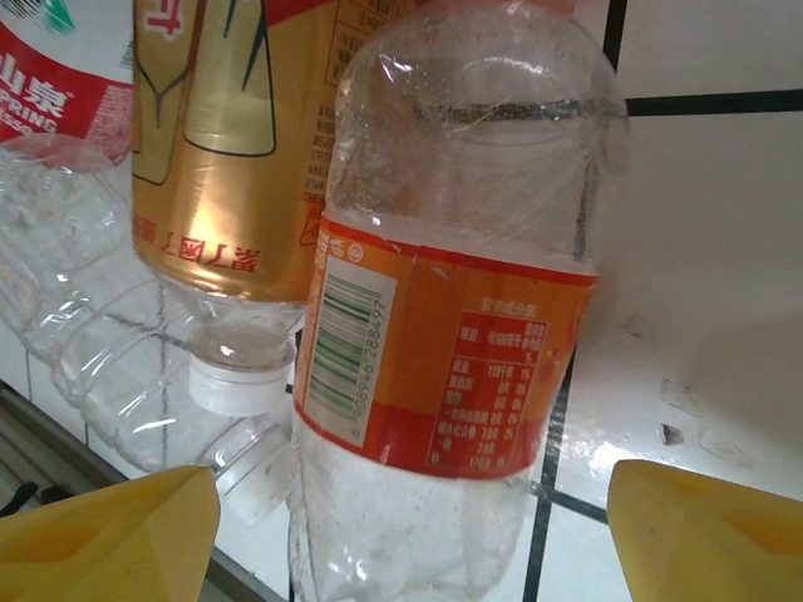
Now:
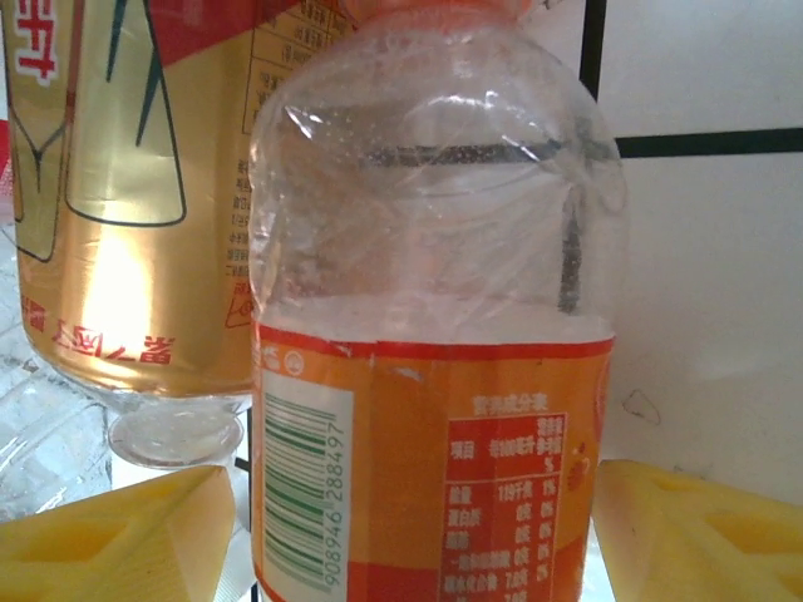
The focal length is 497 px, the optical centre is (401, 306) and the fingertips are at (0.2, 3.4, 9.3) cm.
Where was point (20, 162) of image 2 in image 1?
[142, 103]
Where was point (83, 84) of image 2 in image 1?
[204, 39]
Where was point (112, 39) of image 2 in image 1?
[231, 3]
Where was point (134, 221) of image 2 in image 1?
[236, 151]
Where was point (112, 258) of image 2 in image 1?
[215, 182]
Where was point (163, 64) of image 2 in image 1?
[268, 24]
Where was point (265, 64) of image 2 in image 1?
[345, 27]
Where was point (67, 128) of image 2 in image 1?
[187, 75]
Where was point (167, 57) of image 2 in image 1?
[271, 18]
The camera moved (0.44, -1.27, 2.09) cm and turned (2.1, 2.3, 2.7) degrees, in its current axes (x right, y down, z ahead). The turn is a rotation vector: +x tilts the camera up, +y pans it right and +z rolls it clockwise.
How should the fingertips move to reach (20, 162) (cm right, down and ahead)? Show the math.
Same point in image 1: (142, 103)
Lens distortion: small
Corrected for the turn = (142, 103) rotated by (-2.1, -2.3, -2.7) degrees = (111, 133)
Disparity in x = 111 - 20 = 91 px
Pixels from centre = 111 - 401 = -290 px
Depth = (focal length * move right - pixels from centre * move ahead) / disparity = (497 * 0.44 - (-290) * 2.09) / 91 = (218.68 - (-606.1)) / 91 = 824.78 / 91 = 9.1 cm
Right of the camera = (x - centre x) * depth / focal length = (20 - 401) * 9.1 / 497 = -7.0 cm
Down from the camera = (y - centre y) * depth / focal length = (162 - 306) * 9.1 / 497 = -2.6 cm
Offset = (right, down, depth) - fingertips = (-7.0, -2.6, 9.1) - (0.2, 3.4, 9.3) = (-7.2, -6.0, -0.2) cm
Between the fingers? no
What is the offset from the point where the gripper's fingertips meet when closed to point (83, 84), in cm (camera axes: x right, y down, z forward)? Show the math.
Same point in image 1: (204, 39)
Lens distortion: small
Corrected for the turn = (204, 39) rotated by (-2.1, -2.3, -2.7) degrees = (172, 68)
Disparity in x = 172 - 83 = 89 px
Pixels from centre = 172 - 401 = -229 px
Depth = (focal length * move right - pixels from centre * move ahead) / disparity = (497 * 0.44 - (-229) * 2.09) / 89 = (218.68 - (-478.61)) / 89 = 697.29 / 89 = 7.8 cm
Right of the camera = (x - centre x) * depth / focal length = (83 - 401) * 7.8 / 497 = -5.0 cm
Down from the camera = (y - centre y) * depth / focal length = (84 - 306) * 7.8 / 497 = -3.5 cm
Offset = (right, down, depth) - fingertips = (-5.0, -3.5, 7.8) - (0.2, 3.4, 9.3) = (-5.2, -6.9, -1.5) cm
Between the fingers? no
